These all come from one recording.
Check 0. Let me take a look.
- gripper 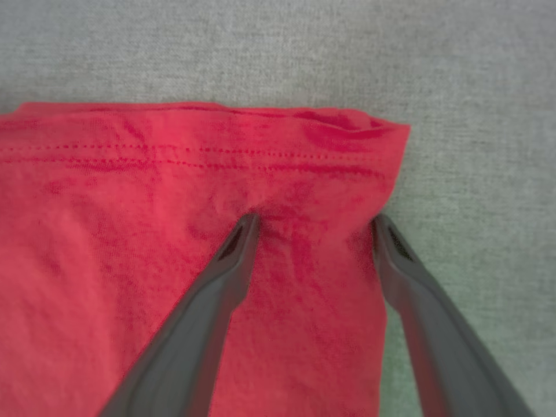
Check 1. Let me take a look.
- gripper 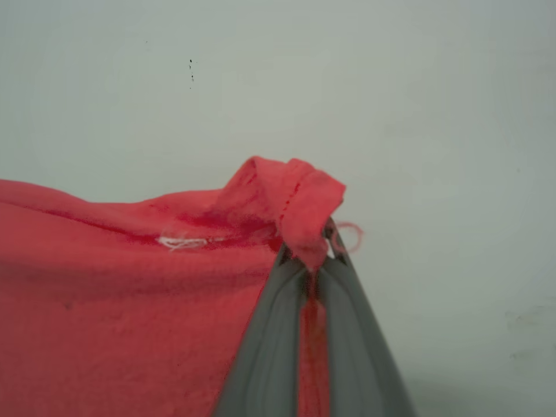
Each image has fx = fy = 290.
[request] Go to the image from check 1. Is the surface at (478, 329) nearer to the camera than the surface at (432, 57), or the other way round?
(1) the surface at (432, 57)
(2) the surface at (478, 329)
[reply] 1
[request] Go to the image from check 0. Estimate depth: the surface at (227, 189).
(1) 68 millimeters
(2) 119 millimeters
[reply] 2
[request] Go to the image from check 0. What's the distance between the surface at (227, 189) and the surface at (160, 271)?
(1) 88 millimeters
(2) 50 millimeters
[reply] 2
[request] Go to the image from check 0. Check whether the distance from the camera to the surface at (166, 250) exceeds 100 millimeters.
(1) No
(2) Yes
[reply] 2
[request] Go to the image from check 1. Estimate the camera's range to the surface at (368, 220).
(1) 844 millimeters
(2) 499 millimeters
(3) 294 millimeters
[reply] 2
